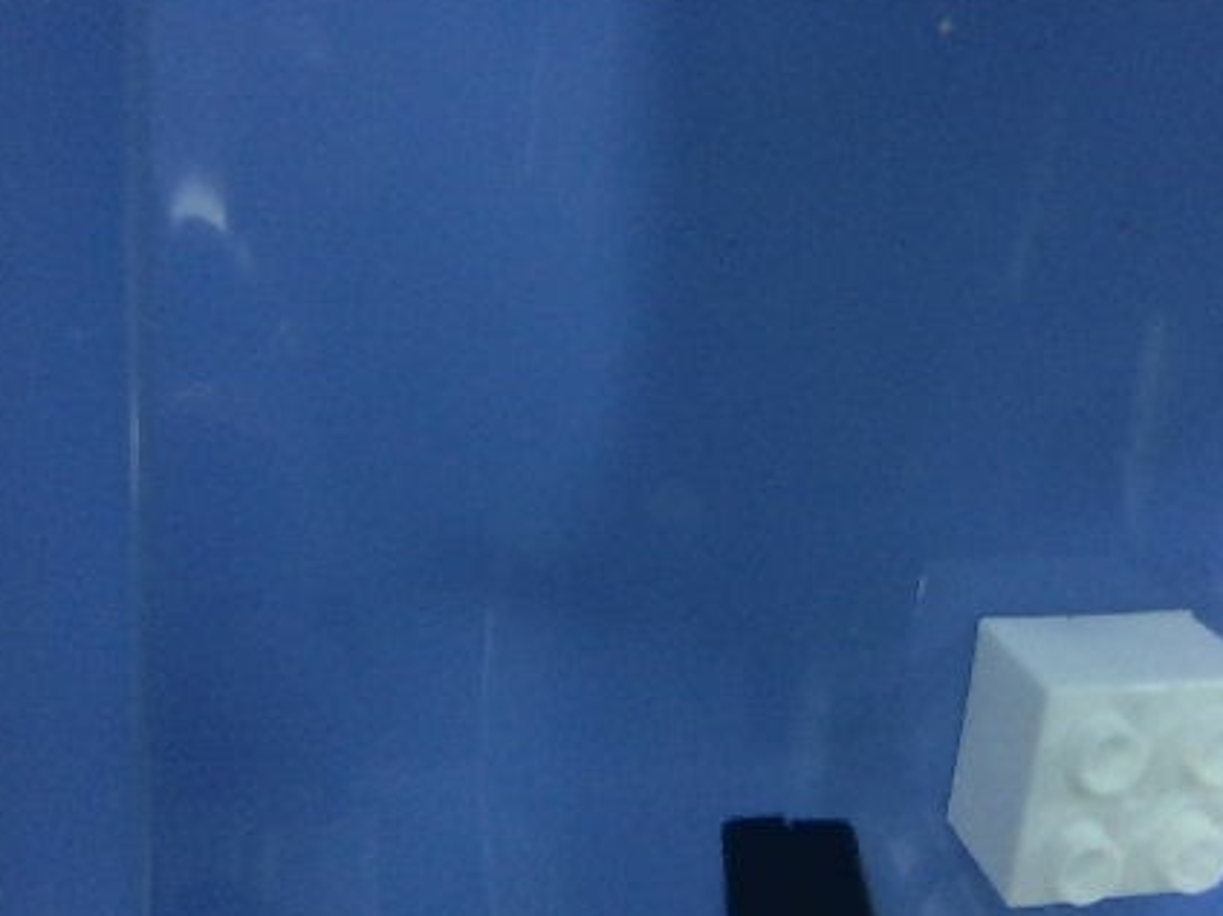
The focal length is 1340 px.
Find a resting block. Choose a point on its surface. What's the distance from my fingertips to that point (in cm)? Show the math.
Where the fingertips would meet: pixel (785, 905), depth ≈ 16.0 cm
Resting block: pixel (1108, 749), depth ≈ 16.8 cm
Forward = object depth - fingertip depth = 16.8 - 16.0 = 0.8 cm
Right of the fingertips ≈ 4.1 cm
Down from the fingertips ≈ -1.7 cm
Total distance = √(forward² + right² + down²) = √(0.8² + 4.1² + (-1.7)²) = 4.5 cm
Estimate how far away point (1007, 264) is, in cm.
16.6
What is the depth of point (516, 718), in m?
0.17
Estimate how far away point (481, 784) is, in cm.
17.3
